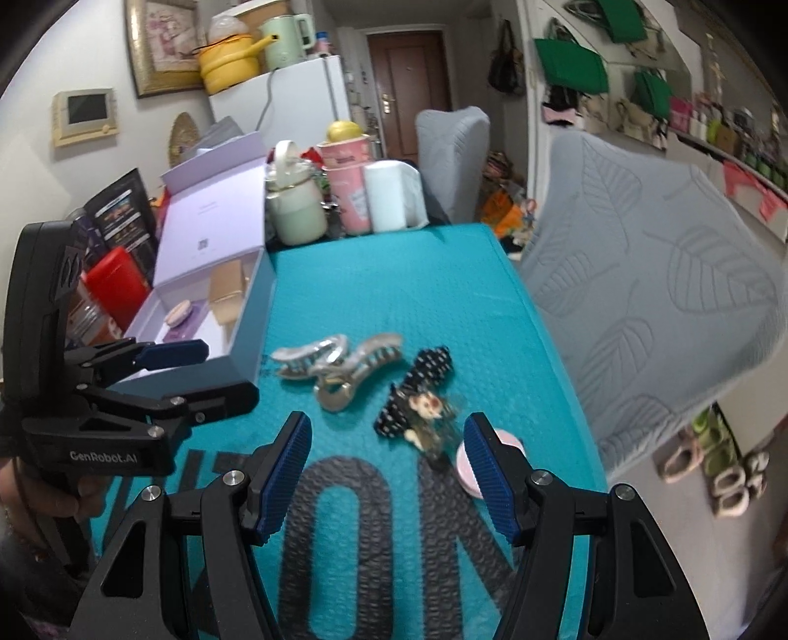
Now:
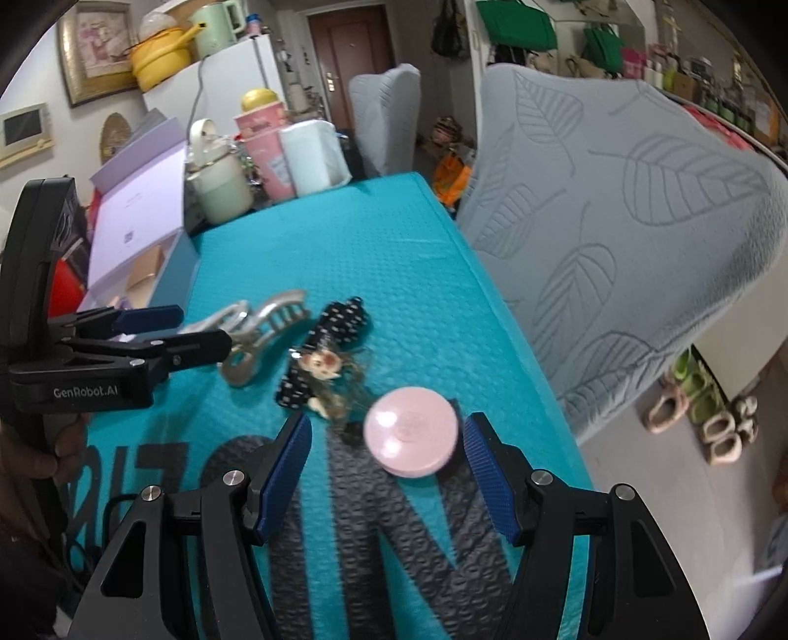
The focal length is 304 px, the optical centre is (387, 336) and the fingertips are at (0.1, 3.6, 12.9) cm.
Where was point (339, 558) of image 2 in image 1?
[423, 560]
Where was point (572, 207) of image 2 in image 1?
[623, 281]
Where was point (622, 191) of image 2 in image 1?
[666, 276]
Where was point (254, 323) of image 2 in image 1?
[356, 359]
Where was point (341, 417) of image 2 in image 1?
[434, 448]
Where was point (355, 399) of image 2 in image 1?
[448, 434]
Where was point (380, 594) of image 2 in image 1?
[454, 589]
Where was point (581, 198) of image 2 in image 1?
[632, 275]
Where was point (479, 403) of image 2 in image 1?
[539, 445]
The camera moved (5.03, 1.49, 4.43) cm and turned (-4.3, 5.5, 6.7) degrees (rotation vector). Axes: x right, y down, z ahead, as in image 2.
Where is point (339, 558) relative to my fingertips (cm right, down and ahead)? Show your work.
Same point in image 1: (423, 560)
Lens distortion: too large to triangulate
Depth by eye ≈ 13.0 cm
Right of the camera ≈ -2.6 cm
Down from the camera ≈ 12.0 cm
Offset = (right, down, depth) - fingertips = (-2.6, 12.0, 13.0) - (0.1, 3.6, 12.9) = (-2.7, 8.4, 0.1) cm
Between the fingers? no
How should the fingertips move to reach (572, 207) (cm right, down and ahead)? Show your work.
Same point in image 1: (623, 281)
Lens distortion: too large to triangulate
Depth by eye ≈ 23.3 cm
Right of the camera ≈ 17.7 cm
Down from the camera ≈ -12.4 cm
Offset = (right, down, depth) - fingertips = (17.7, -12.4, 23.3) - (0.1, 3.6, 12.9) = (17.6, -16.0, 10.4) cm
Between the fingers? no
